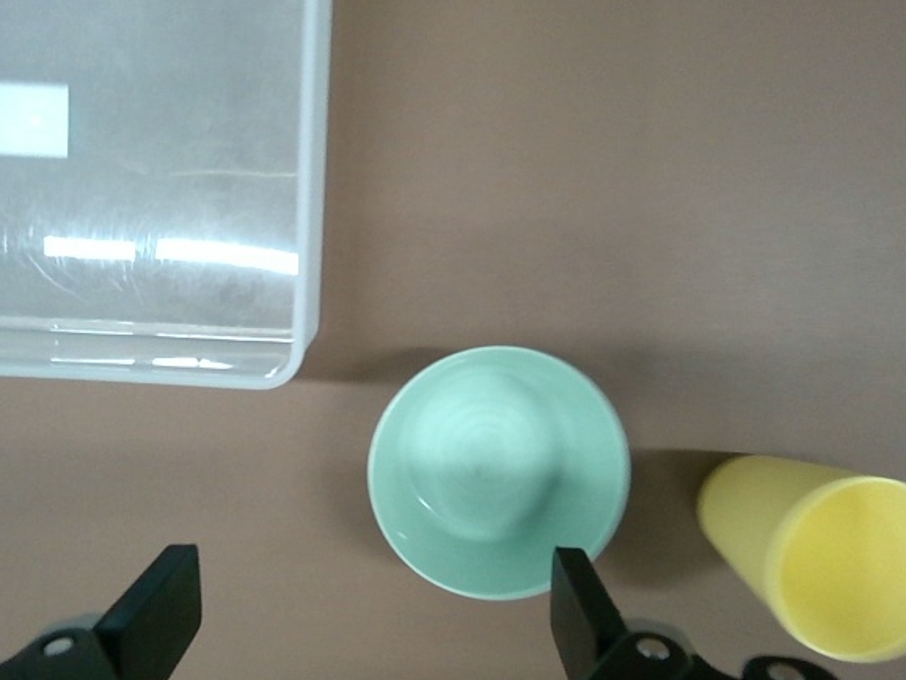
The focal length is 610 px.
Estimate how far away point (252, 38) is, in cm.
31.0
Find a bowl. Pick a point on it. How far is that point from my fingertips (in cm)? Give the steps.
Where the fingertips would meet: pixel (375, 584), depth ≈ 16.4 cm
Bowl: pixel (500, 471), depth ≈ 32.6 cm
Forward = object depth - fingertip depth = 32.6 - 16.4 = 16.2 cm
Right of the fingertips ≈ 5.7 cm
Down from the fingertips ≈ 0.1 cm
Total distance = √(forward² + right² + down²) = √(16.2² + 5.7² + 0.1²) = 17.2 cm
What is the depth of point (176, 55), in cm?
31.0
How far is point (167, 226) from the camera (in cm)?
31.7
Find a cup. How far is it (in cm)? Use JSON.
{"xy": [817, 559], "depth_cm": 30.4}
